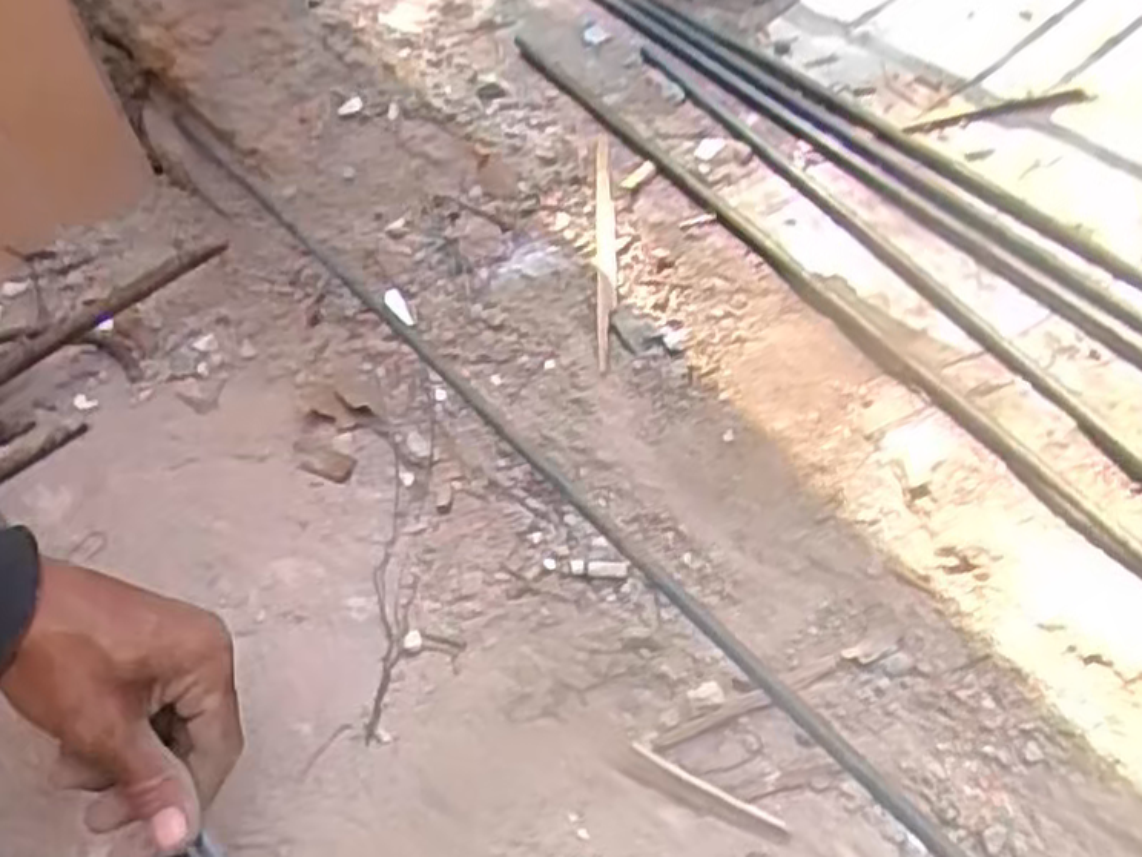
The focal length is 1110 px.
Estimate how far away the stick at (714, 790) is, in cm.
50.7
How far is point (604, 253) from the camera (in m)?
0.66
